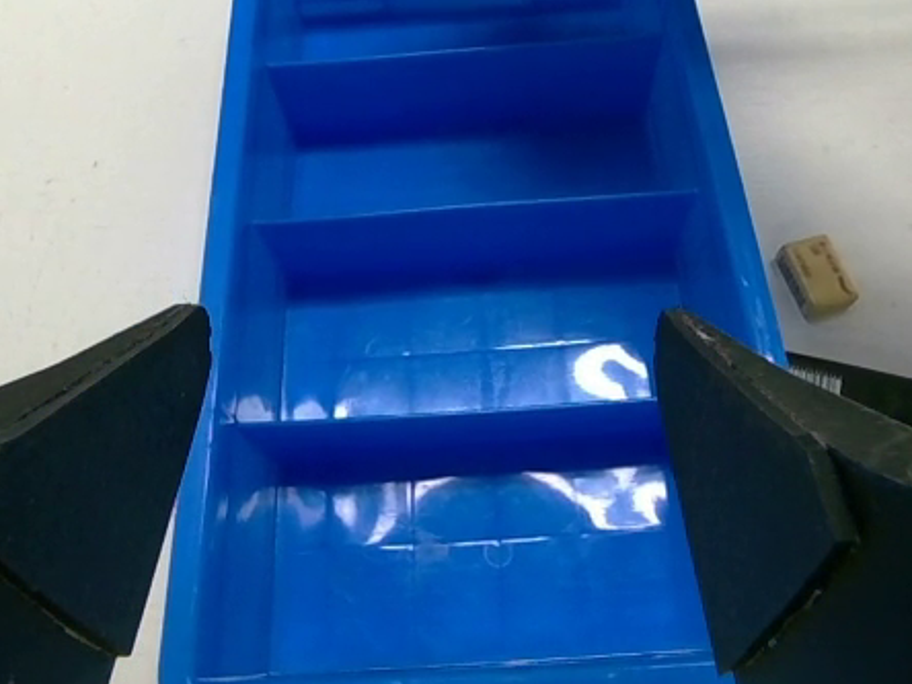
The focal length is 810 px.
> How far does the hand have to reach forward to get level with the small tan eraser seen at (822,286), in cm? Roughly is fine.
roughly 13 cm
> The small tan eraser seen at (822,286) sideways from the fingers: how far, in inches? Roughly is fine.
right 7 in
